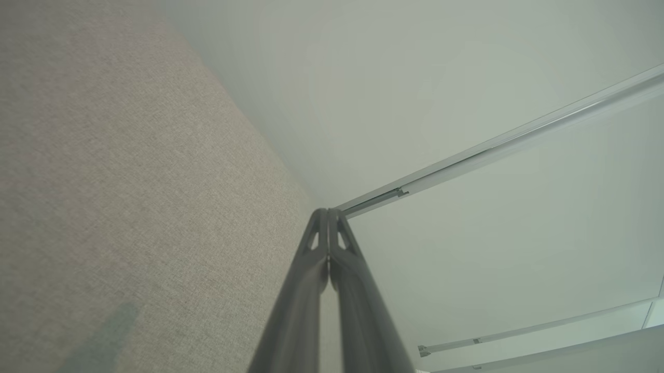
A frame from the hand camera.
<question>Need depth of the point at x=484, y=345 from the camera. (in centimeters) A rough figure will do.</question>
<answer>124</answer>
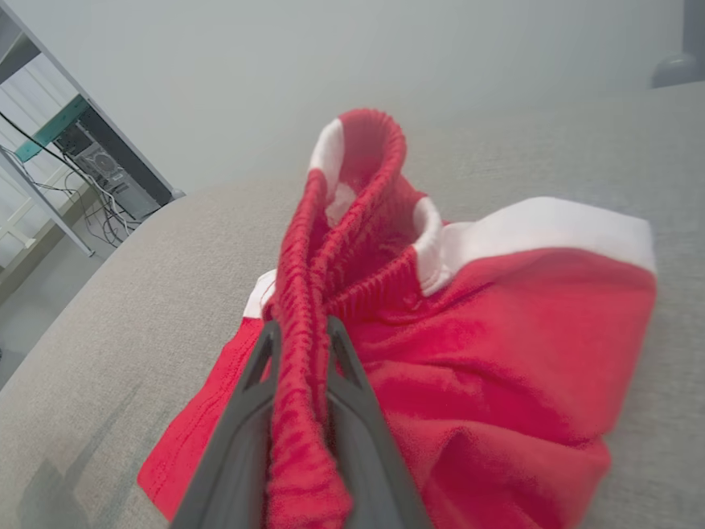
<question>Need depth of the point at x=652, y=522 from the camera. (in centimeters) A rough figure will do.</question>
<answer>12</answer>
